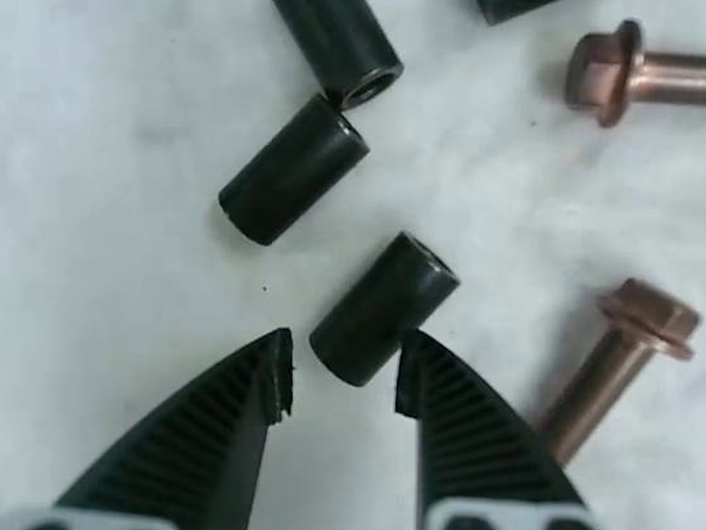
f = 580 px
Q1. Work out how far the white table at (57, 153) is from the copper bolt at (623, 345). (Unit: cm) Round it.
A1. 15 centimetres.

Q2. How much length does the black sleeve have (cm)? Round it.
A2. 3 centimetres.

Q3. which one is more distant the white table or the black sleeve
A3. The white table.

